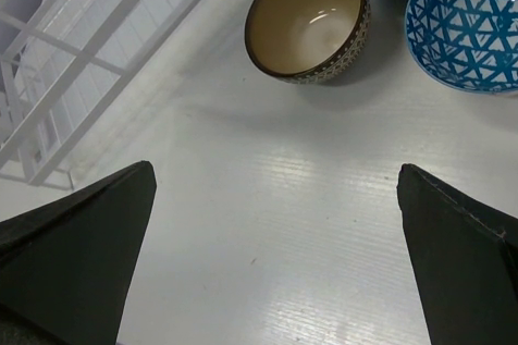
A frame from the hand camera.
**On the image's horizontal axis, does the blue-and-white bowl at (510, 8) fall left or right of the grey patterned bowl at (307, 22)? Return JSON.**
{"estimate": "right"}

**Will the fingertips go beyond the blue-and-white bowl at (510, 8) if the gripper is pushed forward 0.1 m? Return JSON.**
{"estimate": false}

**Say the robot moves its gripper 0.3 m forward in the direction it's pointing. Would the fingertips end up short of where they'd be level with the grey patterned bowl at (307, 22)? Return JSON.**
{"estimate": false}

